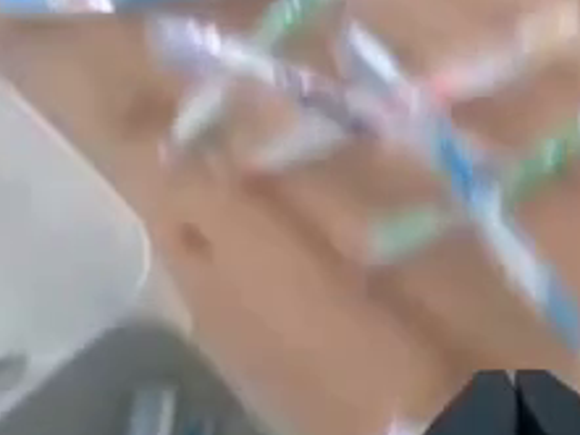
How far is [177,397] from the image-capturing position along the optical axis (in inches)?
13.94

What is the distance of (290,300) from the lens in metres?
0.40

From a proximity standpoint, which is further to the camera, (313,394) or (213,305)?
(213,305)

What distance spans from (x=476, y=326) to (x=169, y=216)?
160 mm

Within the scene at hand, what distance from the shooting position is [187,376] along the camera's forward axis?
1.147ft

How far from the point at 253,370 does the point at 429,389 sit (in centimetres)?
7.9

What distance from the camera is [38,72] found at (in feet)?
1.62

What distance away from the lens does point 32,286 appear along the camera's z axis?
1.399 feet

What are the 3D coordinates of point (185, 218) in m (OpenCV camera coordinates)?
(-0.049, 0.001, 0.432)

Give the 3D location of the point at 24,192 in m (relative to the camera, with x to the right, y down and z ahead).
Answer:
(-0.124, -0.011, 0.442)

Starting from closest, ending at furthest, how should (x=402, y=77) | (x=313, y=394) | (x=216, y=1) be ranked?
(x=313, y=394) < (x=402, y=77) < (x=216, y=1)

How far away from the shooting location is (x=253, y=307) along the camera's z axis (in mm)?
403

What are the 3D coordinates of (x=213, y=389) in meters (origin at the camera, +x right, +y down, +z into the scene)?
(-0.030, 0.071, 0.361)

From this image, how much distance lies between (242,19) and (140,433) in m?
0.24

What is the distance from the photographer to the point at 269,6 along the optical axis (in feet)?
1.57

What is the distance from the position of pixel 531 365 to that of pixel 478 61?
0.16 meters

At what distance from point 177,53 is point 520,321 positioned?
235 millimetres

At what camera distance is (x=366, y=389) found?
1.221 ft

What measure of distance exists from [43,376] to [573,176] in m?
0.25

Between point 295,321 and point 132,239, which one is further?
point 295,321

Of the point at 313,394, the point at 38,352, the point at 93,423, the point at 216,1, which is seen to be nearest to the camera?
the point at 93,423

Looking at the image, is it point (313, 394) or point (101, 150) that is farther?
point (101, 150)

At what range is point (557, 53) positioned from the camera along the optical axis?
1.407 ft
